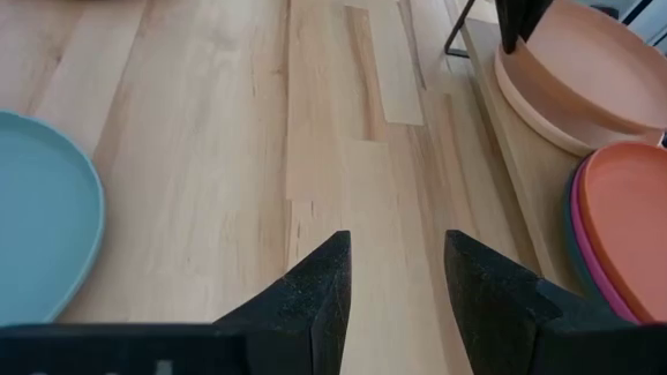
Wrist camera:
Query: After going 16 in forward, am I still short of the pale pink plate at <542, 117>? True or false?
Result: False.
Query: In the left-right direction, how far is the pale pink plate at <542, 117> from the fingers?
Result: 14.1 cm right.
